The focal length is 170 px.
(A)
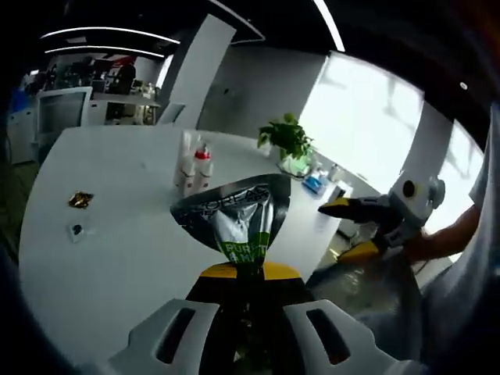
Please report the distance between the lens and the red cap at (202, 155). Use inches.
~16.8 in

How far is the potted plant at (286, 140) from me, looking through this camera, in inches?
~43.1 in

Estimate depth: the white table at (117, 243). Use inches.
~8.9 in

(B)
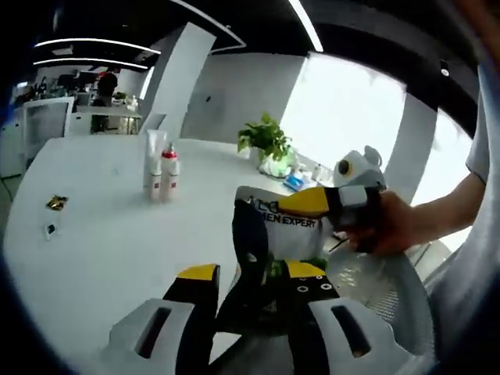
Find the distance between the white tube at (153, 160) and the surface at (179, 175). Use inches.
~9.8 in

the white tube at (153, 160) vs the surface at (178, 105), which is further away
The surface at (178, 105)

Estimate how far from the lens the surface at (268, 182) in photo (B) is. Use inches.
~36.2 in

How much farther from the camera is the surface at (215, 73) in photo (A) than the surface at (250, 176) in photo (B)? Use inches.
62.6 in

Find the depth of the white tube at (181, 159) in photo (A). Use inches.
~15.2 in

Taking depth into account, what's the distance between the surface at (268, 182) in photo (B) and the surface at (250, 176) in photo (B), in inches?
~4.1 in

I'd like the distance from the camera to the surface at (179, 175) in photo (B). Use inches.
~23.5 in

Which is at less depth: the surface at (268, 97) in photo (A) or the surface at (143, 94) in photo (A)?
The surface at (268, 97) in photo (A)

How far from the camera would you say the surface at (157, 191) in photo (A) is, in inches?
~16.1 in

